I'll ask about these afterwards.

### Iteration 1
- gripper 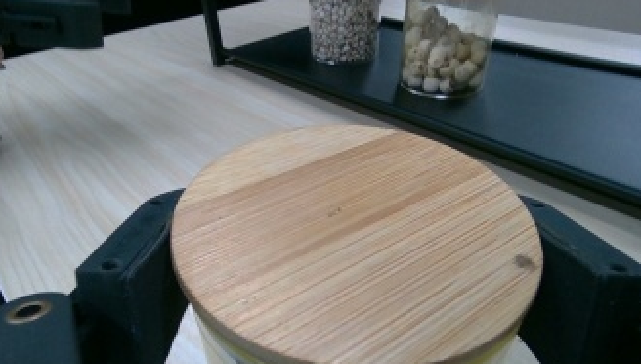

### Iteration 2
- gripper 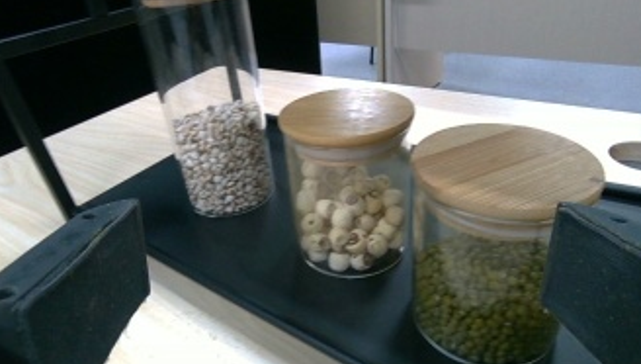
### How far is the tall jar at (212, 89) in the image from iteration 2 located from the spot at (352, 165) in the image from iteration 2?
12.1 cm

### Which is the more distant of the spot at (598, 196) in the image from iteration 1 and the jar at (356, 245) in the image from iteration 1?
the spot at (598, 196) in the image from iteration 1

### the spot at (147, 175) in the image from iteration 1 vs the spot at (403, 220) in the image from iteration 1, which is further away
the spot at (147, 175) in the image from iteration 1

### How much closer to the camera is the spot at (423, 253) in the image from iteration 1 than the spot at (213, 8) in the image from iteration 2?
19.6 cm

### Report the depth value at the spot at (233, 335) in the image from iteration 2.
23.6 cm

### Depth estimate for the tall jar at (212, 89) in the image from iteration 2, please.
28.7 cm

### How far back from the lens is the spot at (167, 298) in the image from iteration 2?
26.6 cm

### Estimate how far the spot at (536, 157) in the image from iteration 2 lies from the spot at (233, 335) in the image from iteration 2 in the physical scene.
17.8 cm

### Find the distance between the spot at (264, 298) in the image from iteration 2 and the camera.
25.5 cm

